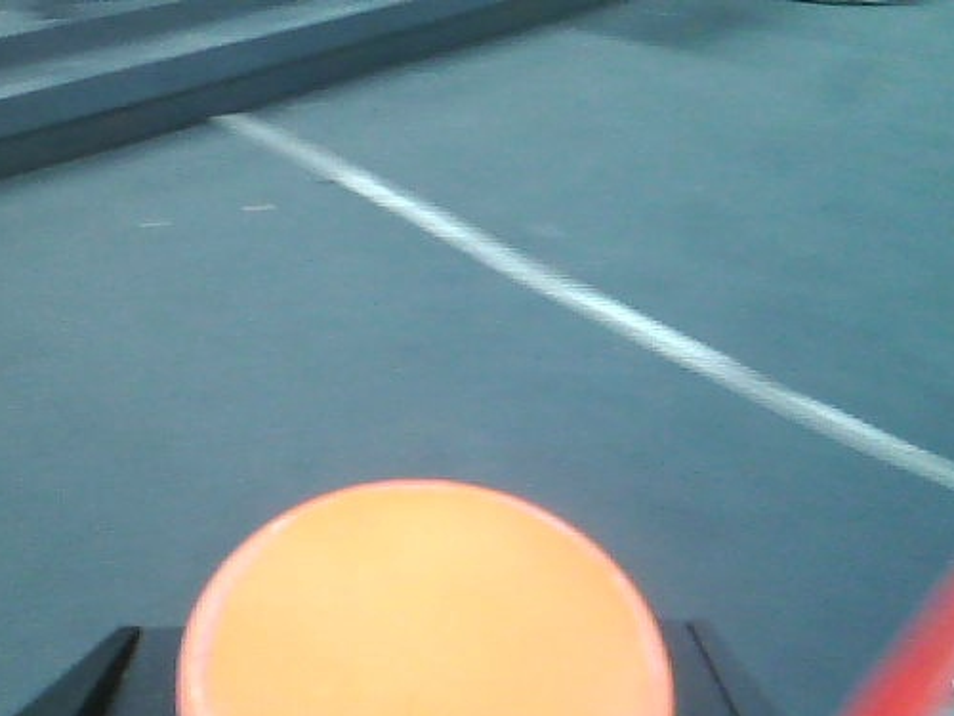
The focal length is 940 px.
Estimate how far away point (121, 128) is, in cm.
109.6
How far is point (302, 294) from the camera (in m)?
0.801
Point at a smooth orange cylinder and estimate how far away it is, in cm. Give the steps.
Location: (426, 692)
Endpoints: (178, 698), (672, 698)
Apparent size = 672 - 178 = 494 px
Physical size ≈ 4.7 cm
Depth = focal length × physical size / apparent size = 940 × 4.7 / 494 = 8.9 cm
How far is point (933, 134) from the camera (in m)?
1.114
